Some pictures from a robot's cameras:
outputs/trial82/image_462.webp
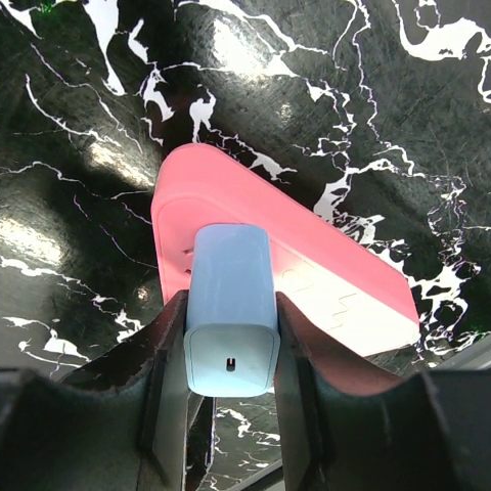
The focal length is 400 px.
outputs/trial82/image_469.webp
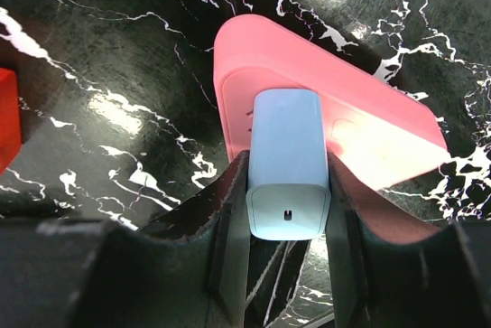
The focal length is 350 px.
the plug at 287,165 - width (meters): 0.026
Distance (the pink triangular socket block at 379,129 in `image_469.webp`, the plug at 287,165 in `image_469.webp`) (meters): 0.060
